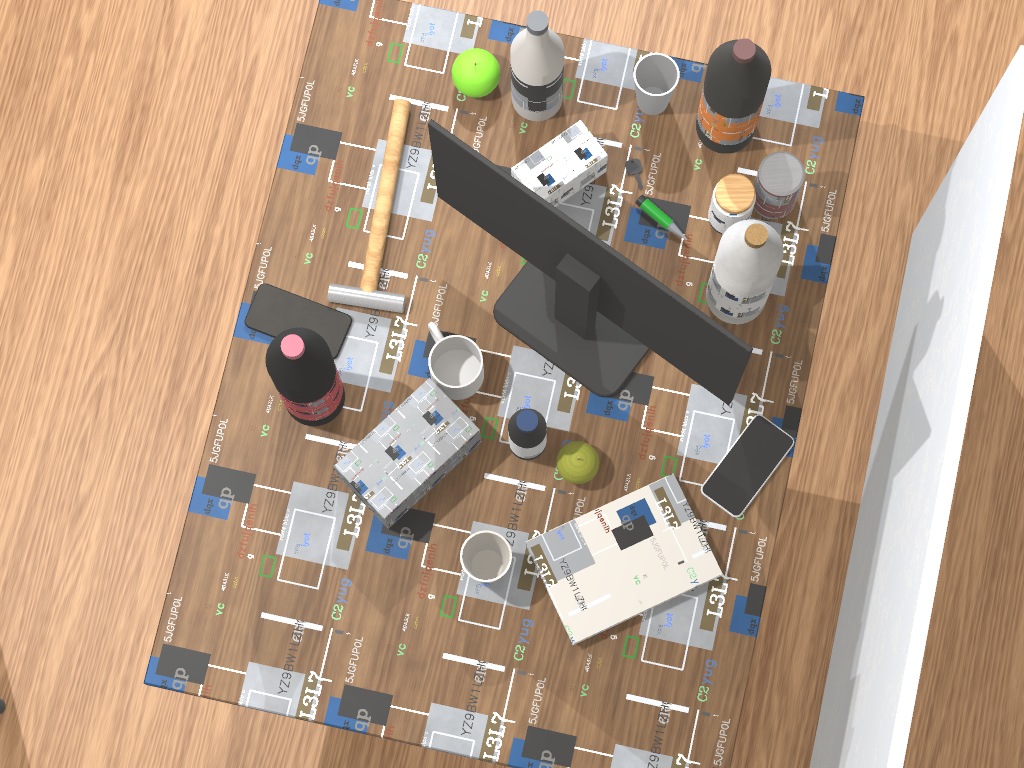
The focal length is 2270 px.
Seen from the camera, the key at x=634, y=169 lies at a depth of 3.3 m.
Looking through the camera, the surface at x=373, y=499 is about 3.1 m away.
The camera is separated from the can at x=778, y=184 by 3.2 m.
The estimated depth of the surface at x=921, y=71 from the camera is 4.0 m.
Judging by eye, the monitor at x=591, y=286 is 3.0 m from the camera.
Relative to the camera, the cup at x=655, y=82 sits at a depth of 3.3 m.
The z-distance from the camera to the surface at x=456, y=509 is 3.2 m.
In this image, the depth of the surface at x=577, y=341 is roughly 3.3 m.
